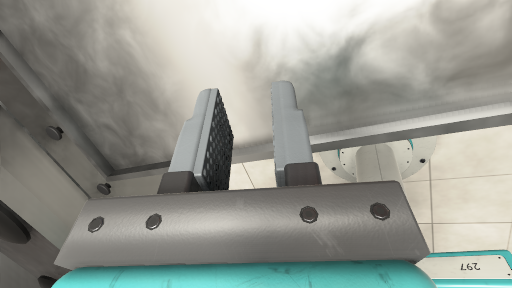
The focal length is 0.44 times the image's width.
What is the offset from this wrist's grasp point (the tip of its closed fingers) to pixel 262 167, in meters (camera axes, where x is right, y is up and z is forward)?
(0.046, -0.174, 1.432)

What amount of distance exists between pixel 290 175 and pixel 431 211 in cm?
168.9

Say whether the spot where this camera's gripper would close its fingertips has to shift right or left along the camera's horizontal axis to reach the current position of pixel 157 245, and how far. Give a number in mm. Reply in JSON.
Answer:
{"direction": "left", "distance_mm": 23}

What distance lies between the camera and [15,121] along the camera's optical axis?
78.9 cm

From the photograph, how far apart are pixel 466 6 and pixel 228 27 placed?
20.6cm

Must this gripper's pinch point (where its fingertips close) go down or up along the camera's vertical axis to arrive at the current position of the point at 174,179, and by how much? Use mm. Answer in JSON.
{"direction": "down", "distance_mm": 30}

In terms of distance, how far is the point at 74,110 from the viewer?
0.397 meters

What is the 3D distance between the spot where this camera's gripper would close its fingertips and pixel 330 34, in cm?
14.9

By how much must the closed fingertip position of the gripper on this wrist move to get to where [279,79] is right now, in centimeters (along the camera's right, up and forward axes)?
(3.0, 5.5, 13.4)

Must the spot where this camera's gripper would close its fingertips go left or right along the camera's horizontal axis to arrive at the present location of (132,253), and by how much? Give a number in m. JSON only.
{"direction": "left", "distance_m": 0.029}

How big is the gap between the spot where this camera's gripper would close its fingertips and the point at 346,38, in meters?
0.153

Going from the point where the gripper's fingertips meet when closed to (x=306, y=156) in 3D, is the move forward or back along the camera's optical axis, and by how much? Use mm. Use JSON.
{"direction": "back", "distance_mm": 48}

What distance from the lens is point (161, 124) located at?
0.356 metres

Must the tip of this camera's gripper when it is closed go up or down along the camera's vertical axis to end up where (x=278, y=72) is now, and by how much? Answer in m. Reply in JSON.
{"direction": "up", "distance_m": 0.062}

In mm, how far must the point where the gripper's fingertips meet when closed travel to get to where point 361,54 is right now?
159

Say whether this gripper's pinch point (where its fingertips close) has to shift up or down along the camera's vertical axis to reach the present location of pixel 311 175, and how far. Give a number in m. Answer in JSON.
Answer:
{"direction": "down", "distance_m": 0.027}

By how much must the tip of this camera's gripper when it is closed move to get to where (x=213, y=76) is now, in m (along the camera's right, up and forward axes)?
(-0.049, 0.065, 0.156)

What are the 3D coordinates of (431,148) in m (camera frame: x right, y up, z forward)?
(0.836, -0.021, 1.119)

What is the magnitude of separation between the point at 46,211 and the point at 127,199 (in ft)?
3.152

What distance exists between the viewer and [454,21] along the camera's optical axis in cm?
19.4
